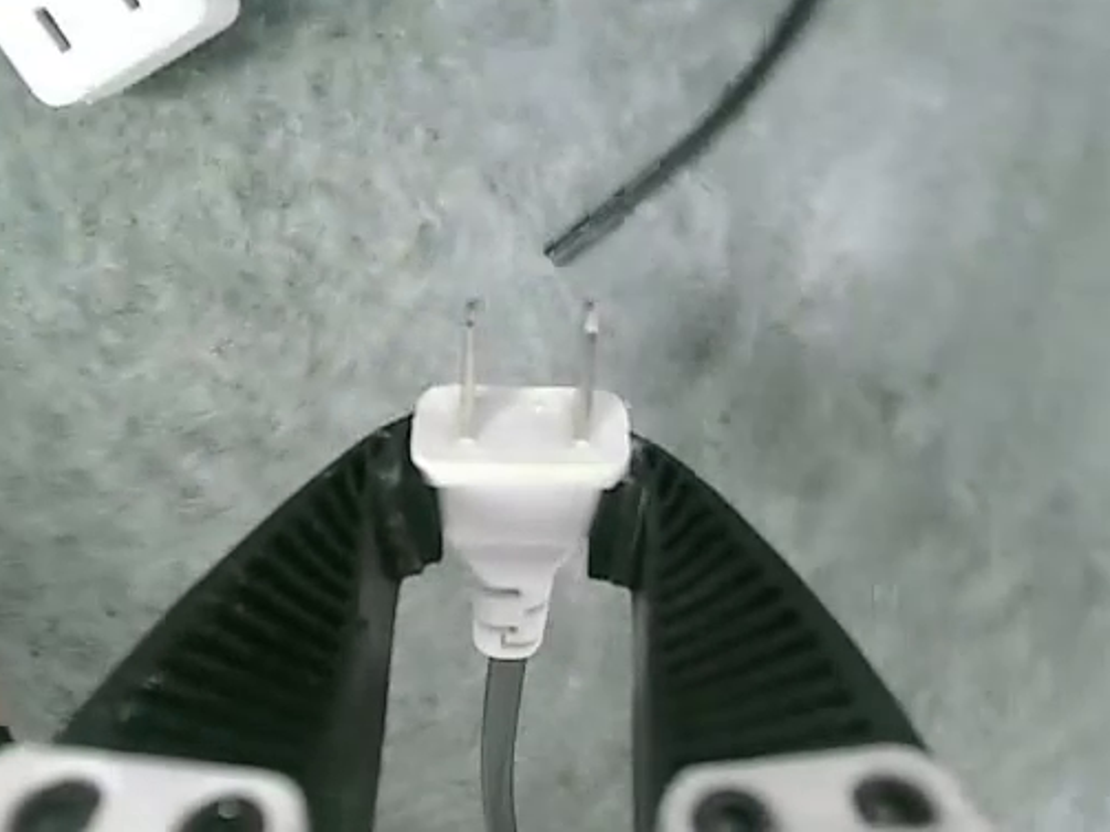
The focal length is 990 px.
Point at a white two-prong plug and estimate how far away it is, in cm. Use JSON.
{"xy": [517, 462], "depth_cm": 10.9}
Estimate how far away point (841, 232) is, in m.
0.188
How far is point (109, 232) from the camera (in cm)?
17.6
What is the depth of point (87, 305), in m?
0.181
